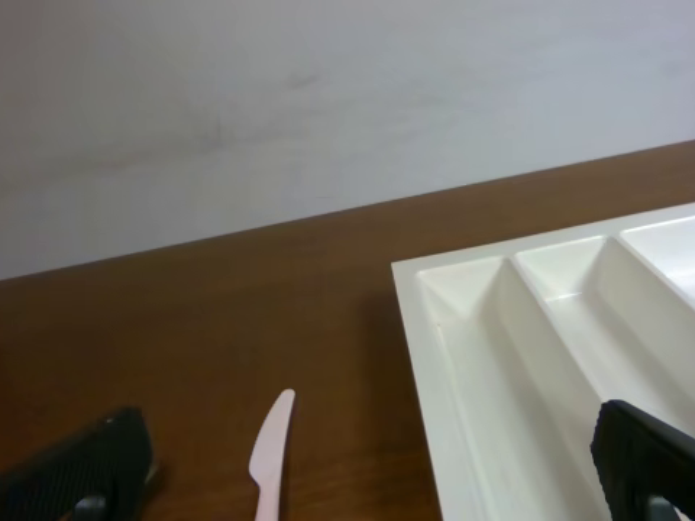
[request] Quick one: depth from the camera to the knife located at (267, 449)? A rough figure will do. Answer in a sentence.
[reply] The knife located at (267, 449) has a depth from the camera of 313 millimetres.
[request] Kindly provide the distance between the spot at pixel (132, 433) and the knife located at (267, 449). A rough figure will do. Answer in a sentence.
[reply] The spot at pixel (132, 433) and the knife located at (267, 449) are 239 millimetres apart.
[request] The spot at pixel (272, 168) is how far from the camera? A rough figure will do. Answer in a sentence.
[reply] The spot at pixel (272, 168) appears at a camera distance of 604 millimetres.
